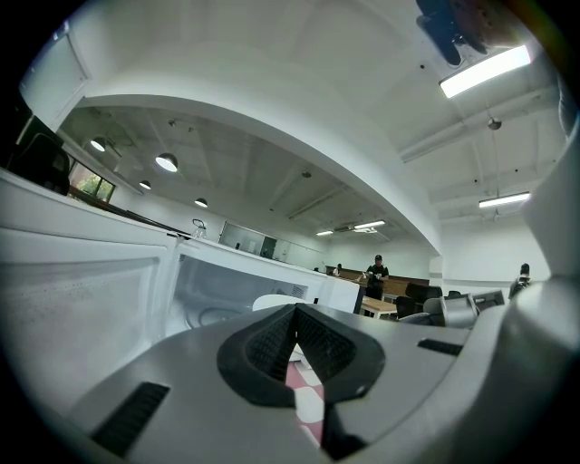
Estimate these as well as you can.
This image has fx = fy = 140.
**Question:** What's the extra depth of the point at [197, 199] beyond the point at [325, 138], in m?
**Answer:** About 3.15 m.

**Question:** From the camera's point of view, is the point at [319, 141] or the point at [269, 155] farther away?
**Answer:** The point at [269, 155].

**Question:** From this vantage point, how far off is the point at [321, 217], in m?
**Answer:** About 5.28 m.

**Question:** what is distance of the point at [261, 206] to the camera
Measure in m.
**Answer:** About 5.46 m.

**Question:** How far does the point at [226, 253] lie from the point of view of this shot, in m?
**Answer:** About 0.24 m.

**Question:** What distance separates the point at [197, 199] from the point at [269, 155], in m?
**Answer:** About 3.42 m.

